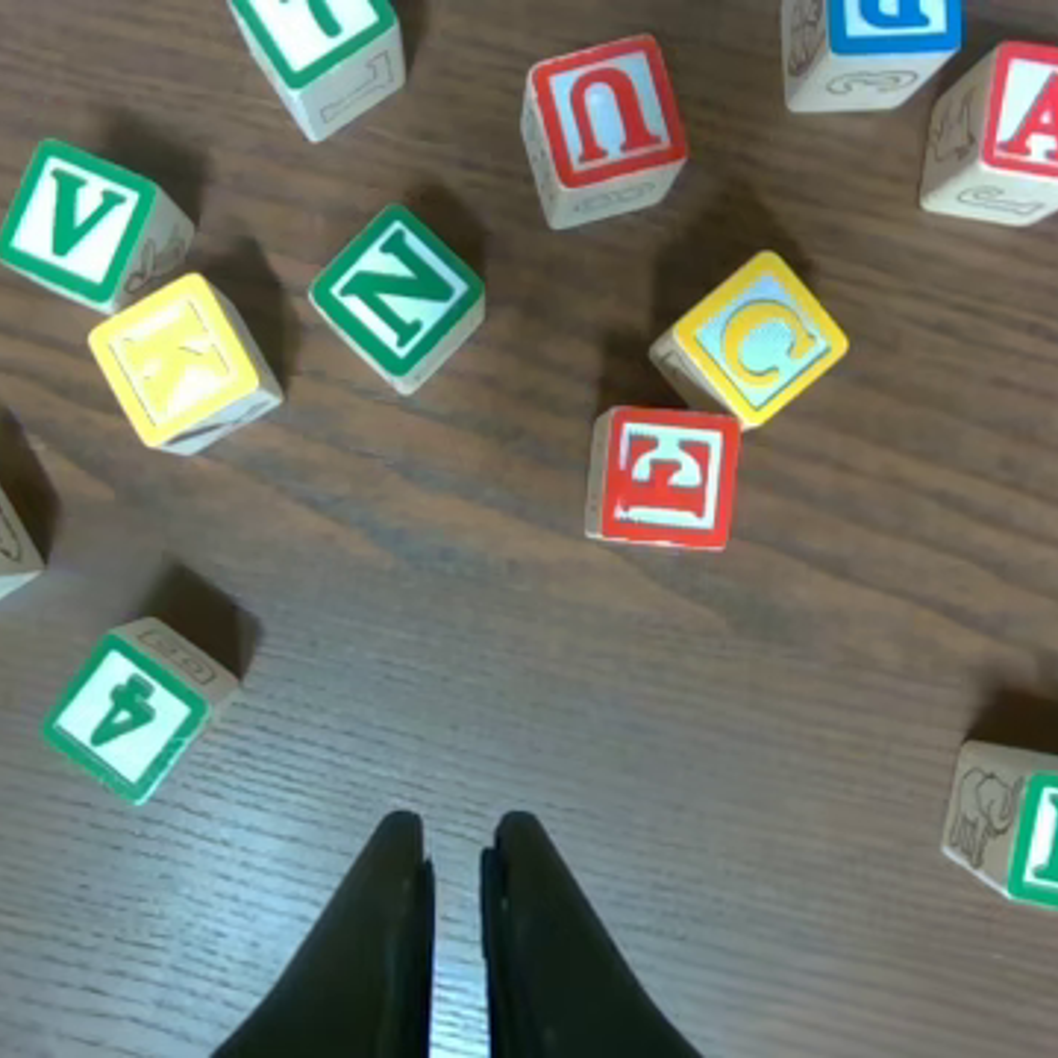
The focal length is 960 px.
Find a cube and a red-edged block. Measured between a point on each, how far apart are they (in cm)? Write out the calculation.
Cube: at (395, 292), depth: about 21.3 cm
Red-edged block: at (662, 474), depth: about 21.3 cm
Offset in the image plane: about 7.2 cm
Depth offset = 21.3 - 21.3 = 0.0 cm
Straight-line distance = sqrt(offset in the image plane^2 + depth offset^2) = sqrt(7.2^2 + 0.0^2) = 7.2 cm
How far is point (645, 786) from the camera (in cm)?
24.4
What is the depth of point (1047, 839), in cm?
21.3
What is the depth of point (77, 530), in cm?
24.6
